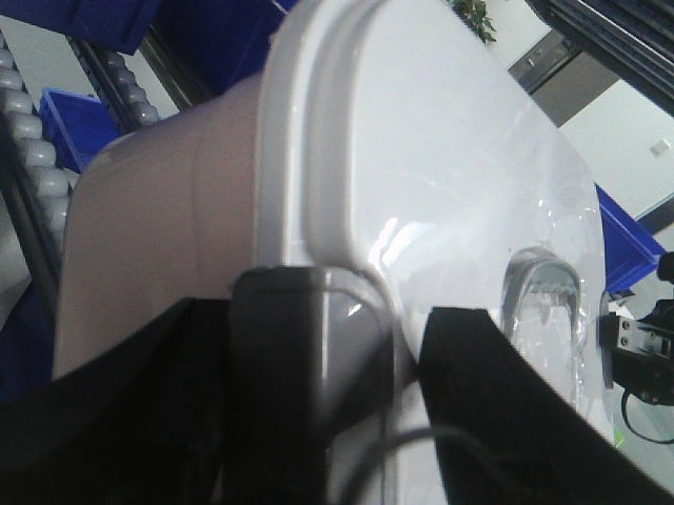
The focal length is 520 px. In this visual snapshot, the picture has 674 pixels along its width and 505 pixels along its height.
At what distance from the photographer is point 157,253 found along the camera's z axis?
0.454 feet

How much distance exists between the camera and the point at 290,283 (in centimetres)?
9.5

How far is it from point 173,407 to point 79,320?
106 mm

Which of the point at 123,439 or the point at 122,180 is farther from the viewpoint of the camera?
the point at 122,180

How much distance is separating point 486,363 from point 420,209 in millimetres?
50

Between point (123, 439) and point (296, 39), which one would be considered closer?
point (123, 439)

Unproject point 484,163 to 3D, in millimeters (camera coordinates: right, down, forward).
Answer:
(49, -20, 157)

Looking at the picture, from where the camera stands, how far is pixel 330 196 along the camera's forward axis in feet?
0.362

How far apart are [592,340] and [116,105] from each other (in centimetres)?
51.9

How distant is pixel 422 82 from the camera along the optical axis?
135mm

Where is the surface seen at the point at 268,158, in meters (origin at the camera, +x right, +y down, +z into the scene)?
(-0.012, -0.015, 0.113)

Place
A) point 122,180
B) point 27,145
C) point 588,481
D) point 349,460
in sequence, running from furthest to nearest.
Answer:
point 27,145
point 122,180
point 349,460
point 588,481

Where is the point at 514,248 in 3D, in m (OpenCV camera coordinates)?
(0.061, 0.006, 0.167)

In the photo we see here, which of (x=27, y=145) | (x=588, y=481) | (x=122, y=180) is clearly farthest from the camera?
(x=27, y=145)

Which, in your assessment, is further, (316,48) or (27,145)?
(27,145)

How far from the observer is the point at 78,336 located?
16.8cm

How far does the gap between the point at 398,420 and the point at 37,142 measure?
0.459m

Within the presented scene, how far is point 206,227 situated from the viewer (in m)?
0.125

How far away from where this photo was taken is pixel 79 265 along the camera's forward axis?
0.165 meters

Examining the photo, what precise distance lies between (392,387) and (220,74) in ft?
2.046

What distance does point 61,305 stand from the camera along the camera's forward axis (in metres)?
0.178

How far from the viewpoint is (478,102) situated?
0.160m

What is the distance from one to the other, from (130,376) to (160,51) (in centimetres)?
69.3
